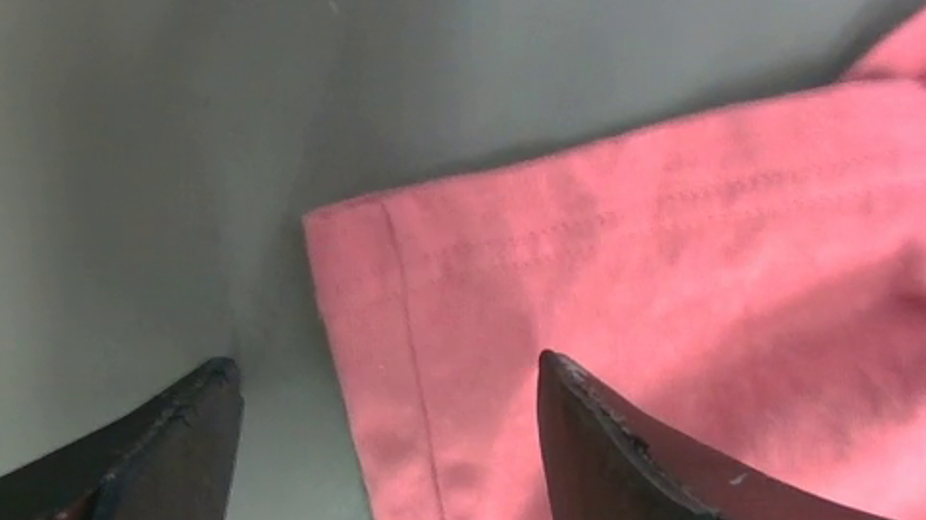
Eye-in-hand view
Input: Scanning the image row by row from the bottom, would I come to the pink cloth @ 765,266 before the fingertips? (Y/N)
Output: N.
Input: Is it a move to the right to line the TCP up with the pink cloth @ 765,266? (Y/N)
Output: Y.
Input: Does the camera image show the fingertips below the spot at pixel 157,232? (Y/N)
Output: Y.
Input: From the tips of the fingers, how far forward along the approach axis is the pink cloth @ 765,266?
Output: 20 millimetres.
